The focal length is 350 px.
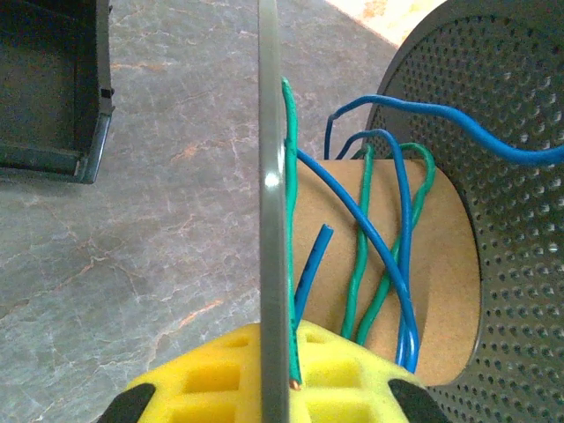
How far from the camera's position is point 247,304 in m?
0.397

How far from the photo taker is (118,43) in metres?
0.358

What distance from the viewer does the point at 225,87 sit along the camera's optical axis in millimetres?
439

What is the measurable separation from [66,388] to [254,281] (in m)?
0.204

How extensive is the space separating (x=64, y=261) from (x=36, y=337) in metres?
0.061

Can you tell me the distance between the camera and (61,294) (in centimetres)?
28.3

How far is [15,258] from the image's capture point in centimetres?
26.8

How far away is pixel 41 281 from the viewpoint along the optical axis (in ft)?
0.906

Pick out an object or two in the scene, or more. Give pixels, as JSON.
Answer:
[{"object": "thin blue wire", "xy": [352, 203]}, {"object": "brown cardboard core", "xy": [441, 265]}, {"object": "thin green wire", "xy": [290, 176]}]

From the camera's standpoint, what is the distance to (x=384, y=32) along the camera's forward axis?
0.750m

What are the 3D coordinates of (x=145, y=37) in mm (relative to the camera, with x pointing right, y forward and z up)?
(-146, 381, 194)

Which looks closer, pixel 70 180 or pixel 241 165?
pixel 70 180

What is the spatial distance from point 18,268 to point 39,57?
0.606 ft

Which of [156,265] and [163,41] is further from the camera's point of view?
[163,41]

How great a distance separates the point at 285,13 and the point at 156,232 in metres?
0.417

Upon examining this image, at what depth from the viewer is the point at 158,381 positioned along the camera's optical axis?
0.066 metres

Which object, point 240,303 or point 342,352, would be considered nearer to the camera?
point 342,352

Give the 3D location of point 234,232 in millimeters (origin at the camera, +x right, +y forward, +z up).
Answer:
(-50, 406, -23)
